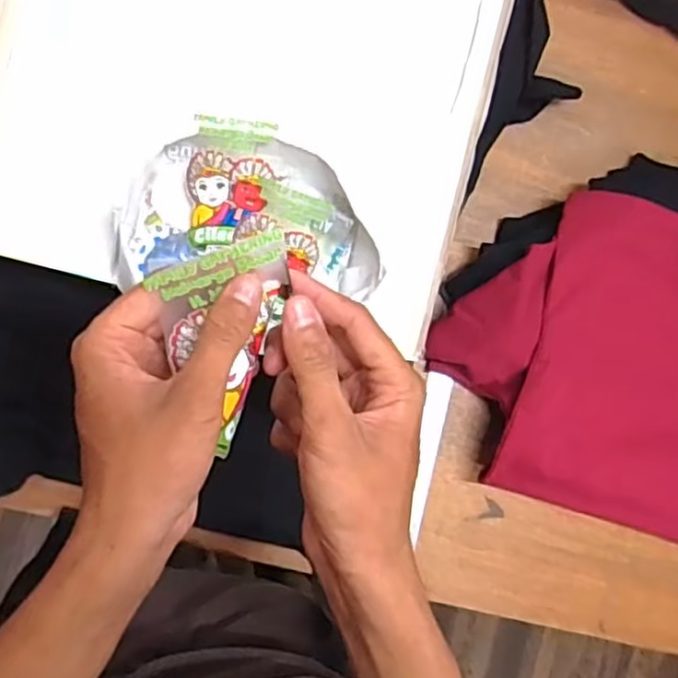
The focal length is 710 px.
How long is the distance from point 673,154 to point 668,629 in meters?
0.540

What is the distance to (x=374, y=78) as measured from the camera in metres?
0.606

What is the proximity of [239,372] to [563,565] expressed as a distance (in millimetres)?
580

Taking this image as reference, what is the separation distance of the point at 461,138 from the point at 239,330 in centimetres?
36.1

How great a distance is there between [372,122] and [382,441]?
1.197 ft

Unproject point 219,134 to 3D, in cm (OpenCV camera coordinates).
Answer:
(-8.8, -15.1, 52.3)

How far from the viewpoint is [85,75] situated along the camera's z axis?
0.574 meters

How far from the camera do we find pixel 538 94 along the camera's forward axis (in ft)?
2.448

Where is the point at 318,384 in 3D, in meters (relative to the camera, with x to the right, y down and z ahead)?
(-0.009, 0.020, 0.314)

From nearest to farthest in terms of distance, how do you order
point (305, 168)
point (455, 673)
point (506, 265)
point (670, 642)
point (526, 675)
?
point (455, 673) → point (305, 168) → point (506, 265) → point (670, 642) → point (526, 675)

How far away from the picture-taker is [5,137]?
0.557 m

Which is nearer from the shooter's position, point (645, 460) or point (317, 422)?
point (317, 422)

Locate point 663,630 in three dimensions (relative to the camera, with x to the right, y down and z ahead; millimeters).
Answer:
(368, 331, 803)

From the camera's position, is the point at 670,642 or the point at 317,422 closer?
the point at 317,422

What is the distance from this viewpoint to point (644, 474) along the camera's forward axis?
76.6cm

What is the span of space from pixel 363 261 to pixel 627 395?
1.145 feet

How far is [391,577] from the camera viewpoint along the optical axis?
319mm

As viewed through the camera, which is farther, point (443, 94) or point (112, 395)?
point (443, 94)

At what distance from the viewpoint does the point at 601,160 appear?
2.606 feet

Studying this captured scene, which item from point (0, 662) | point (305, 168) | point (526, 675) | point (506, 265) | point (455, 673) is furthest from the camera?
point (526, 675)

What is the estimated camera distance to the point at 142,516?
29.7 centimetres

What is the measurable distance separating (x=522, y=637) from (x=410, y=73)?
1.336 metres

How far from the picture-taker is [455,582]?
771 mm
